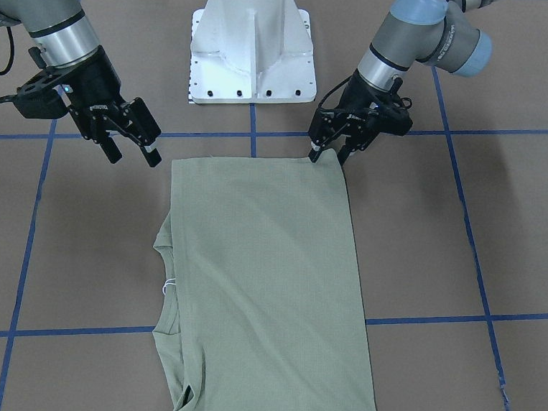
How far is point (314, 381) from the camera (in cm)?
77.3
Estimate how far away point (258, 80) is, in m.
1.005
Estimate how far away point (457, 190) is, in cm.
96.6
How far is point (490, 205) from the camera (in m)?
0.958
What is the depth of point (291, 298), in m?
0.844
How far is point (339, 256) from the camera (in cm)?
87.9
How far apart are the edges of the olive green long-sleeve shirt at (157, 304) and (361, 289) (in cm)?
35.0
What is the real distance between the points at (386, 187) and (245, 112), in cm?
32.7
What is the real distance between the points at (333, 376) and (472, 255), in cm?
34.9
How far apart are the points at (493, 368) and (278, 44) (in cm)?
74.6
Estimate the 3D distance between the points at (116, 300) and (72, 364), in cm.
12.3
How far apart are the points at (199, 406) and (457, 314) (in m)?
0.458
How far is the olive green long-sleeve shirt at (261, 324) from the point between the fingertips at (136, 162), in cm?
32.3
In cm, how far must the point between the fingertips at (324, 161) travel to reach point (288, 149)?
8.3
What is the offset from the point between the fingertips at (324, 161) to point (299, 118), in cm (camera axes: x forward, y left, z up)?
6.6, 4.7, 10.2
